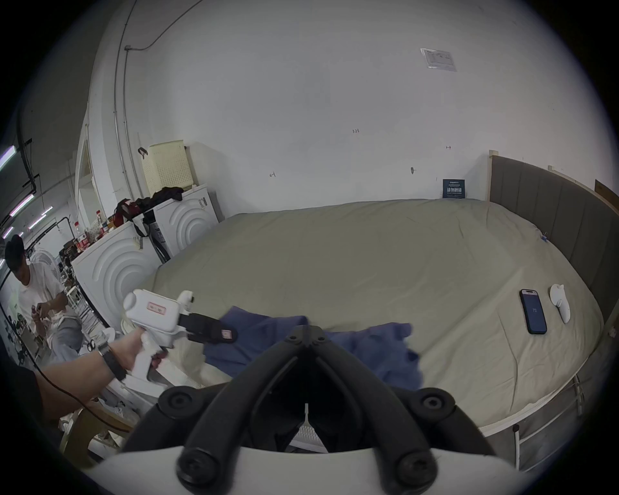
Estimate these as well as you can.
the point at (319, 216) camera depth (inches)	39.8
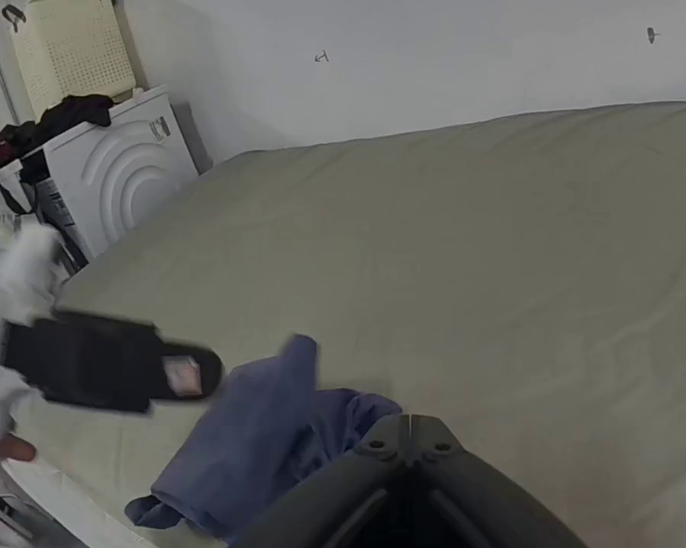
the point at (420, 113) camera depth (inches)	48.7
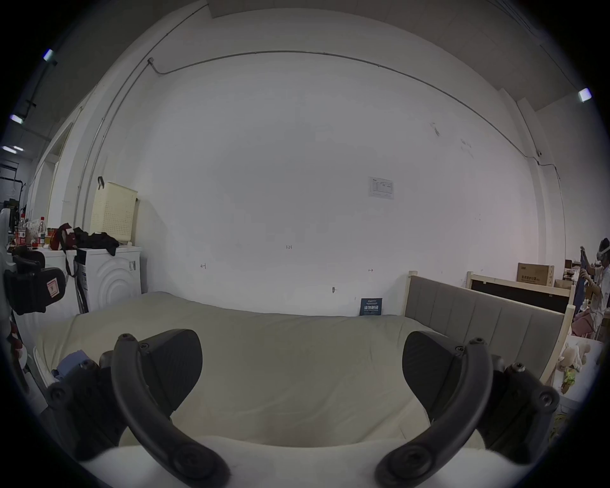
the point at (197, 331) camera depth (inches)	28.8
